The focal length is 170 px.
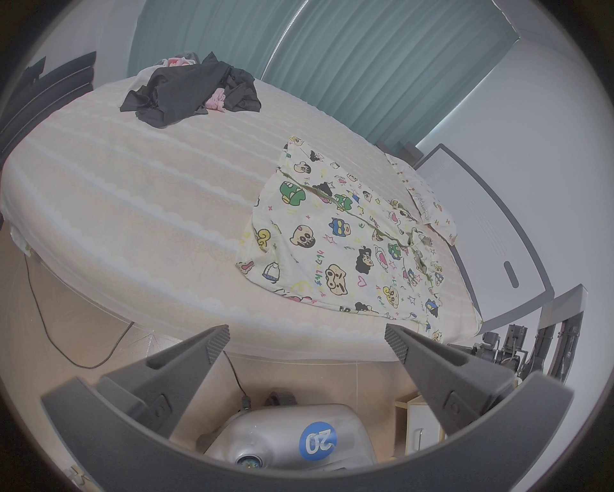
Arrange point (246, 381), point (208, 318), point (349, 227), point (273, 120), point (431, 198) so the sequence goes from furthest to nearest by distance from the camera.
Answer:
point (431, 198) → point (273, 120) → point (246, 381) → point (349, 227) → point (208, 318)

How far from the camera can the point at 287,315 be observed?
192 mm

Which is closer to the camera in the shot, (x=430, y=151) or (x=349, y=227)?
(x=349, y=227)

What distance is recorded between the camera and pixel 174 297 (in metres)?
0.143

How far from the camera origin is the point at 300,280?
0.214 m

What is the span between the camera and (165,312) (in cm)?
13.9

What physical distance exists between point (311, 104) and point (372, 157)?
90.1 cm

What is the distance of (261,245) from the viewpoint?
0.212 meters

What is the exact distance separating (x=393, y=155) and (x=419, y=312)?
1712 millimetres

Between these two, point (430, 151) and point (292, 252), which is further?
point (430, 151)

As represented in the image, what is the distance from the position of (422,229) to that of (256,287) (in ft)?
2.531

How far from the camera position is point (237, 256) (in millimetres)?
191

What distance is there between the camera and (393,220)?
0.497 metres

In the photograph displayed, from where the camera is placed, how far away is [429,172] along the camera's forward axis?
3.876 ft

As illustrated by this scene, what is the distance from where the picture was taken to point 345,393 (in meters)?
0.538

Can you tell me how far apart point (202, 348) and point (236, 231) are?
16.3cm

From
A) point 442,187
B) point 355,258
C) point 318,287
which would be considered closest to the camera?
point 318,287

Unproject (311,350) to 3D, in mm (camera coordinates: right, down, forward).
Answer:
(9, 160, 228)

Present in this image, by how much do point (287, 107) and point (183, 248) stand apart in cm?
84.4

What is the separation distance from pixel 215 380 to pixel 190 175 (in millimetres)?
557

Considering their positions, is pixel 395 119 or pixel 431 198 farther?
pixel 395 119

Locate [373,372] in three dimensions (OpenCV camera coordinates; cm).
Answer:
(32.8, 61.2, 64.9)

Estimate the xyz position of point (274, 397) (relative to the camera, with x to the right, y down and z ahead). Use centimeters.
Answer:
(-9.9, 48.0, 40.5)
